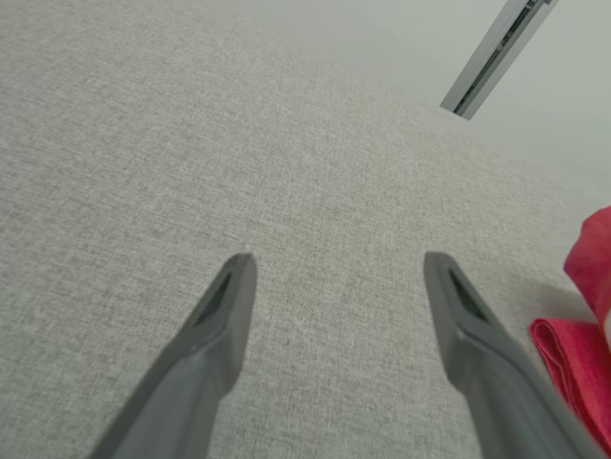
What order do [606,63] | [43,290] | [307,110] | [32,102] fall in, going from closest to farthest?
[43,290] < [32,102] < [307,110] < [606,63]

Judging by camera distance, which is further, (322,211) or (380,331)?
(322,211)

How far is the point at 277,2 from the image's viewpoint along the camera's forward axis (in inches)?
27.30

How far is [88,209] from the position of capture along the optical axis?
0.17 metres

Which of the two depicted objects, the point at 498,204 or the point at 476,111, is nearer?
the point at 498,204

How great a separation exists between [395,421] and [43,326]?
4.72 inches

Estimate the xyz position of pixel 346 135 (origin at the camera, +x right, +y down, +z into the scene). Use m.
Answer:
(0.027, -0.061, 0.275)

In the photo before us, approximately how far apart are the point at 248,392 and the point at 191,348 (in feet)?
0.23

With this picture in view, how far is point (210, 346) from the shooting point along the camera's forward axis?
78mm

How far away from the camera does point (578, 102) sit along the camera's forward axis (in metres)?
0.71

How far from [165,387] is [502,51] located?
785 millimetres

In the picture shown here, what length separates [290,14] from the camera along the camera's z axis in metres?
0.70

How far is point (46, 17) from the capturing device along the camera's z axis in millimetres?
254

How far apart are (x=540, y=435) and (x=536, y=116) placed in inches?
32.40

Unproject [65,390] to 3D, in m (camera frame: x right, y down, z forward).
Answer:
(-0.068, 0.046, 0.125)

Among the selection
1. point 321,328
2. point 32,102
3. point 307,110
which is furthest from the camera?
point 307,110

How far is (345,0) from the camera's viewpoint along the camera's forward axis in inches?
26.47

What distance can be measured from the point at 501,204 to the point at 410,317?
0.15 meters

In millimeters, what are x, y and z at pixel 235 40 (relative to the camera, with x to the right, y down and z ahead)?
(-52, -143, 326)

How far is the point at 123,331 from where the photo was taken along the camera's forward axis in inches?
5.52

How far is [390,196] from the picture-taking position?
24.1 centimetres

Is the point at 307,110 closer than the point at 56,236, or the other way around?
the point at 56,236

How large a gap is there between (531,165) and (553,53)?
0.42 meters
